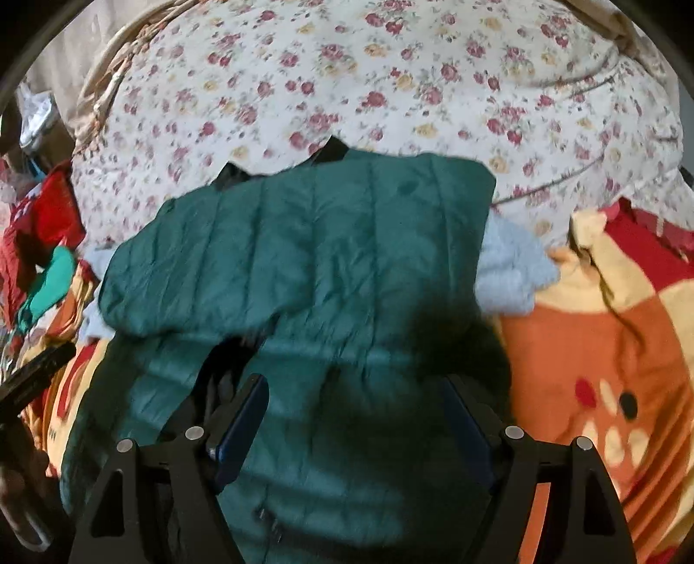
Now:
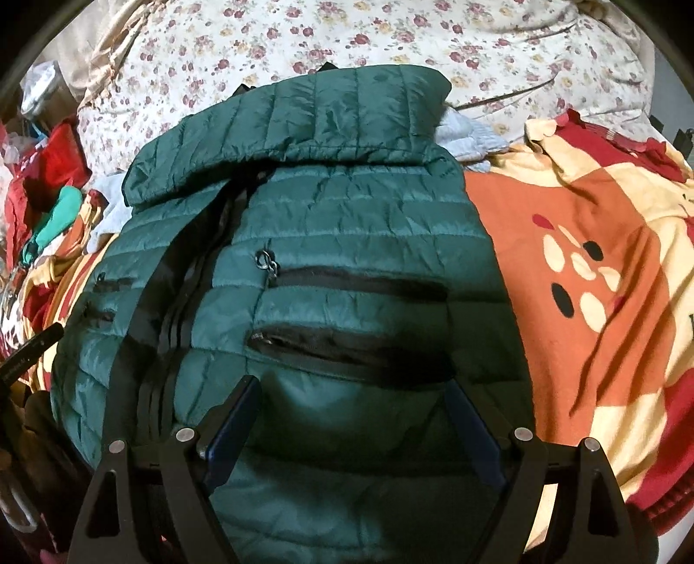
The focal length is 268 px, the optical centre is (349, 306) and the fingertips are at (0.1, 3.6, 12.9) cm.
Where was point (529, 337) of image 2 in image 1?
out of view
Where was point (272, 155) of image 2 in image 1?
[257, 335]
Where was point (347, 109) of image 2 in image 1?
[360, 256]
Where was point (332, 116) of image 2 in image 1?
[338, 266]
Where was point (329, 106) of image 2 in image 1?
[335, 246]
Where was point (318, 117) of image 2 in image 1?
[318, 266]
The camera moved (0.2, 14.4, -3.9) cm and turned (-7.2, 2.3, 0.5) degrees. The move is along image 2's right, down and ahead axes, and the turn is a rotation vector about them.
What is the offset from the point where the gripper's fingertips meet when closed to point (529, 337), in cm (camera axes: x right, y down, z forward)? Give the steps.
In image 1: out of view, so can't triangulate
Depth by eye ≈ 14.5 cm
Right of the camera ≈ 11.7 cm
Down from the camera ≈ 2.0 cm
Offset = (right, down, depth) - fingertips = (11.7, 2.0, 14.5) - (0.1, 3.6, 12.9) = (11.6, -1.6, 1.6) cm
Would closing now pinch that exact spot? no
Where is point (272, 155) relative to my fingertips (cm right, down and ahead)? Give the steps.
In image 1: (257, 335)
Lens distortion: too large to triangulate
Depth by eye ≈ 22.2 cm
Right of the camera ≈ -7.5 cm
Down from the camera ≈ -14.7 cm
Offset = (right, down, depth) - fingertips = (-7.5, -14.7, 22.2) - (0.1, 3.6, 12.9) = (-7.6, -18.3, 9.3) cm
Would closing now pinch that exact spot? no
